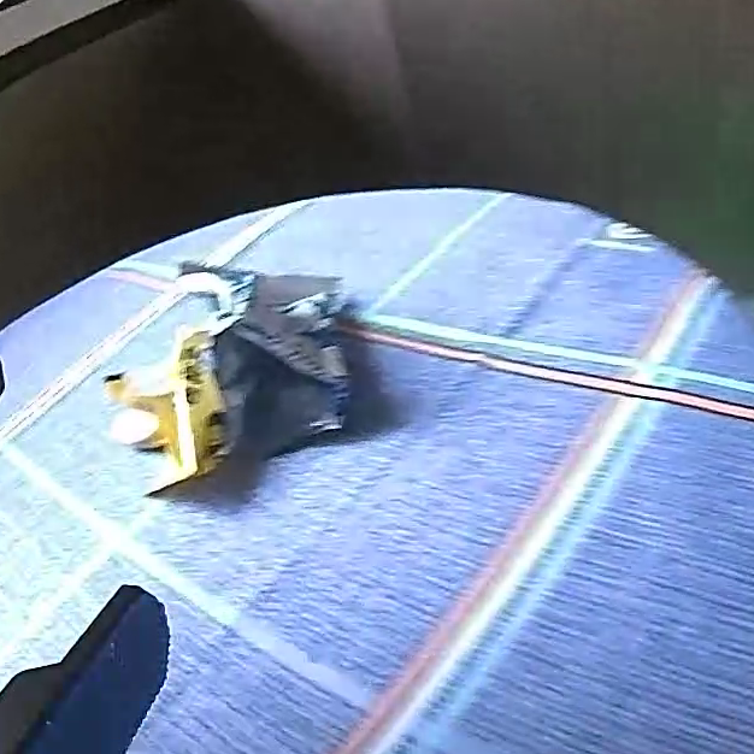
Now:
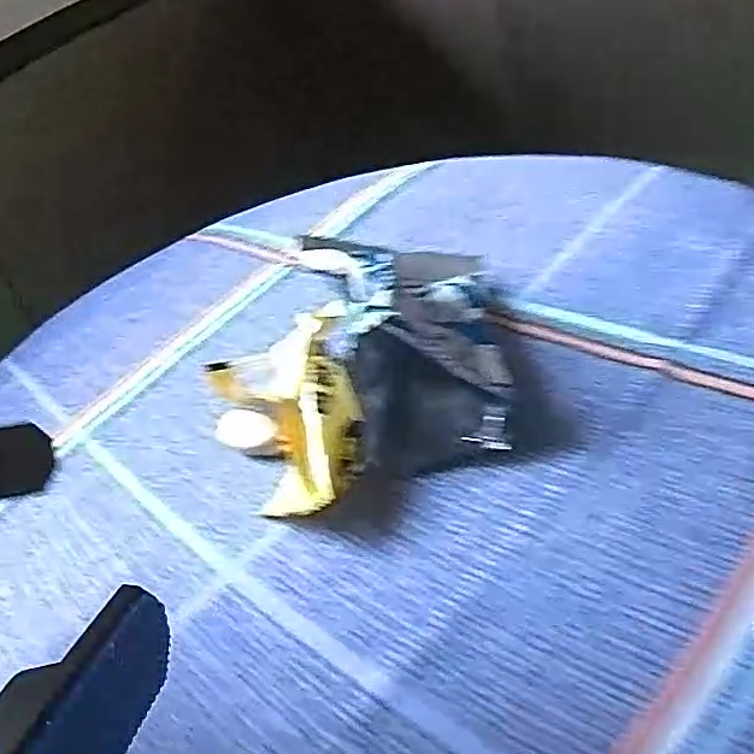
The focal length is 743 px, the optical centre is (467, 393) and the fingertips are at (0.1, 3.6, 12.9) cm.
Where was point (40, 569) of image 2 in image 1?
out of view
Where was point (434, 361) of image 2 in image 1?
[284, 362]
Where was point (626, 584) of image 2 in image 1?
[432, 530]
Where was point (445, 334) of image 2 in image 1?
[300, 341]
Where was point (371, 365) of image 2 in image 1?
[233, 366]
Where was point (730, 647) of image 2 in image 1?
[514, 575]
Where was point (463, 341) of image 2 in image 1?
[314, 346]
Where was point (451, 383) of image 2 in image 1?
[300, 380]
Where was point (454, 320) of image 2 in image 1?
[309, 330]
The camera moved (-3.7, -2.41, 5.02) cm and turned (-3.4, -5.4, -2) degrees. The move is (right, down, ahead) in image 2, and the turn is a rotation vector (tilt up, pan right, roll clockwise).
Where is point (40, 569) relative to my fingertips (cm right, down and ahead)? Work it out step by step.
In image 1: out of view, so can't triangulate
Estimated depth ≈ 27.5 cm
Right of the camera ≈ -18.4 cm
Down from the camera ≈ 7.6 cm
Offset = (right, down, depth) - fingertips = (-18.4, 7.6, 27.5) - (0.1, 3.6, 12.9) = (-18.5, 4.0, 14.6) cm
Between the fingers? no
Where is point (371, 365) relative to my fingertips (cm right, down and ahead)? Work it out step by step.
In image 1: (233, 366)
Lens distortion: too large to triangulate
Estimated depth ≈ 25.6 cm
Right of the camera = (x - centre x) · depth / focal length = (371 - 467) · 25.6 / 743 = -3.3 cm
Down from the camera = (y - centre y) · depth / focal length = (365 - 393) · 25.6 / 743 = -1.0 cm
Offset = (right, down, depth) - fingertips = (-3.3, -1.0, 25.6) - (0.1, 3.6, 12.9) = (-3.4, -4.6, 12.7) cm
Between the fingers? no
